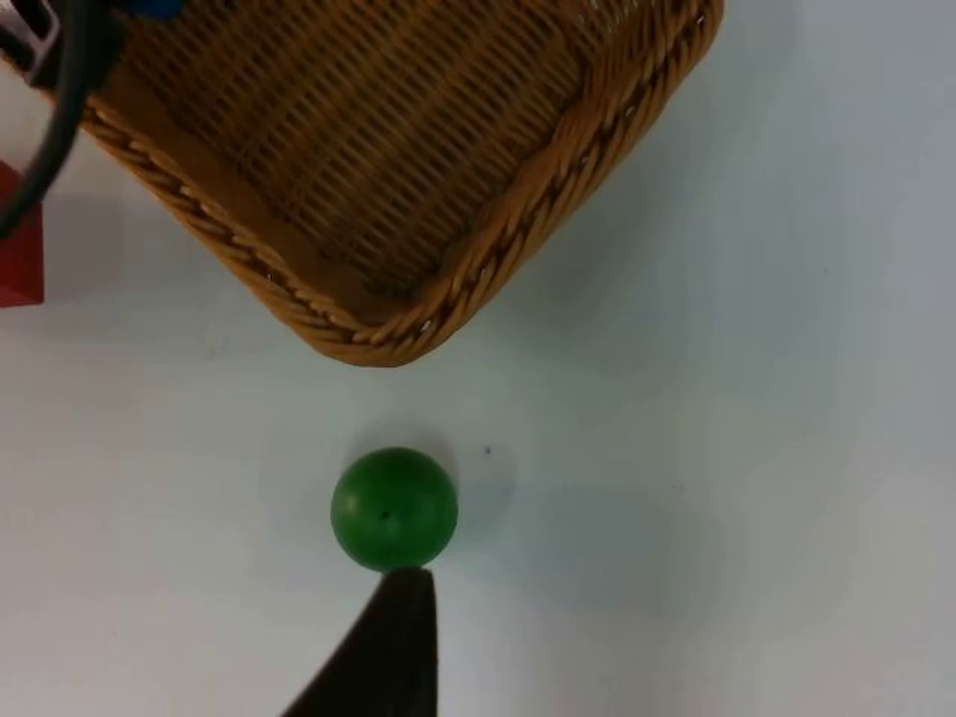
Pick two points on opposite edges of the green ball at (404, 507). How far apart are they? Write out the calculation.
Real span ≈ 4.3 cm
Edges: (330, 518), (457, 500)
Span in pixels = √((457 - 330)² + (518 - 500)²) = 128 px
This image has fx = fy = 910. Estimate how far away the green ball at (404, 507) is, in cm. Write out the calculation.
Distance = focal length · real span / span in pixels = 910 · 4.3 / 128 = 30.6 cm
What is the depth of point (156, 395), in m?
0.35
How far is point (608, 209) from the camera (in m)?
0.35
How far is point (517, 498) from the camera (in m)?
0.34
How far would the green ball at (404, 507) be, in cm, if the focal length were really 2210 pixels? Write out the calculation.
Distance = focal length · real span / span in pixels = 2210 · 4.3 / 128 = 74.2 cm
